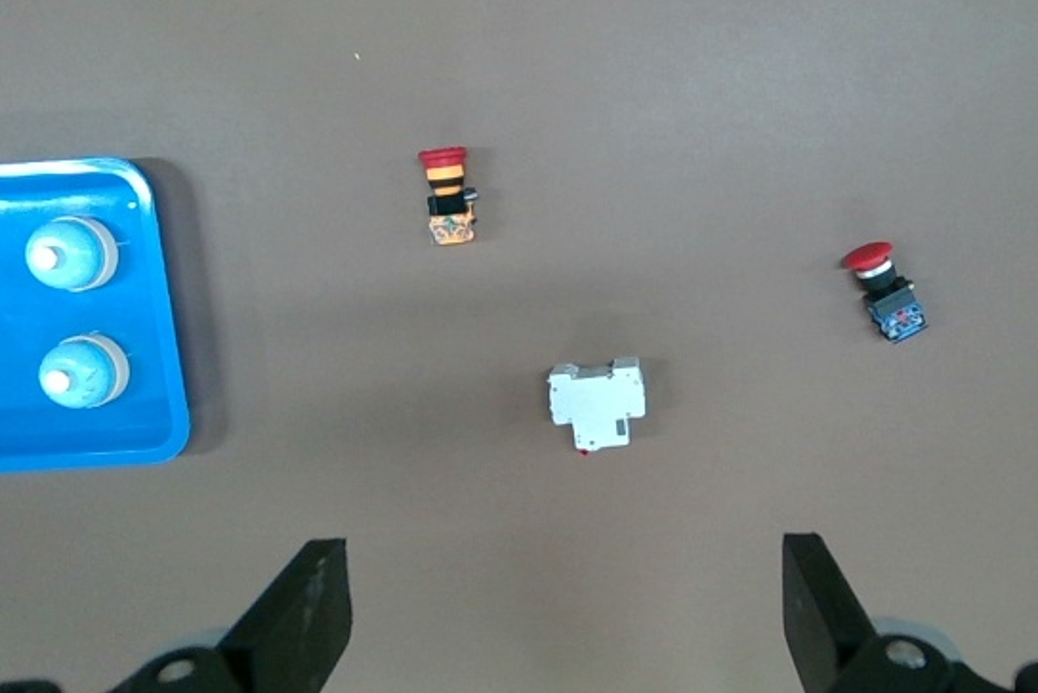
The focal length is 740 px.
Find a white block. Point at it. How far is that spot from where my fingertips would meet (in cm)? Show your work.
Where the fingertips would meet: pixel (566, 548), depth ≈ 16.4 cm
White block: pixel (596, 403), depth ≈ 60.8 cm
Forward = object depth − fingertip depth = 60.8 − 16.4 = 44.4 cm
Right of the fingertips ≈ -0.4 cm
Down from the fingertips ≈ 4.2 cm
Total distance = √(forward² + right² + down²) = √(44.4² + (-0.4)² + 4.2²) = 44.6 cm
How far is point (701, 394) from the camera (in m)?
0.64
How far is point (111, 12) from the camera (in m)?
0.61
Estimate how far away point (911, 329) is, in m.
0.60
